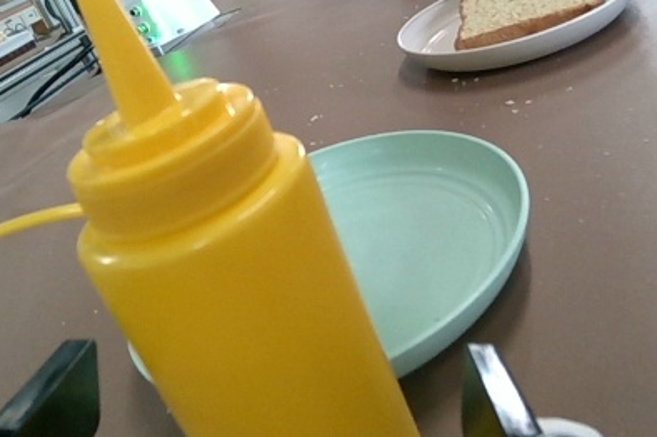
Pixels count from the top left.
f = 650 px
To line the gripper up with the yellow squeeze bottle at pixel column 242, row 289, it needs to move 5 millimeters to the left.
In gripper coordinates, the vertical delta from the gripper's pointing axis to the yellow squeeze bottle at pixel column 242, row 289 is 38 millimeters up.
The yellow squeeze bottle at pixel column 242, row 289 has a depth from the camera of 110 millimeters.
